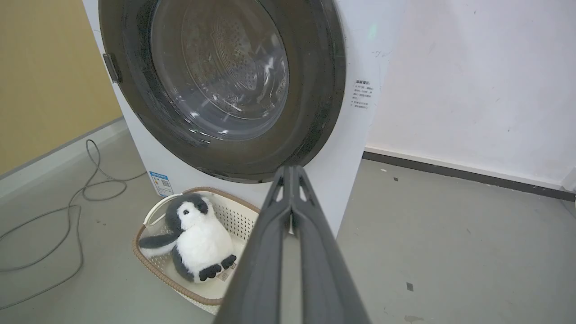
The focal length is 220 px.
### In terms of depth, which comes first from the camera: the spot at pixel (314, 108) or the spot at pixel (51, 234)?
In the comparison between the spot at pixel (314, 108) and the spot at pixel (51, 234), the closer to the camera is the spot at pixel (314, 108).

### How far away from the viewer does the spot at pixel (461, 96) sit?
The distance from the camera to the spot at pixel (461, 96) is 0.769m.

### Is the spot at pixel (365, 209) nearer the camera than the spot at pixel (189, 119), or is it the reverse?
Of the spot at pixel (365, 209) and the spot at pixel (189, 119), the one in front from the camera's view is the spot at pixel (189, 119).

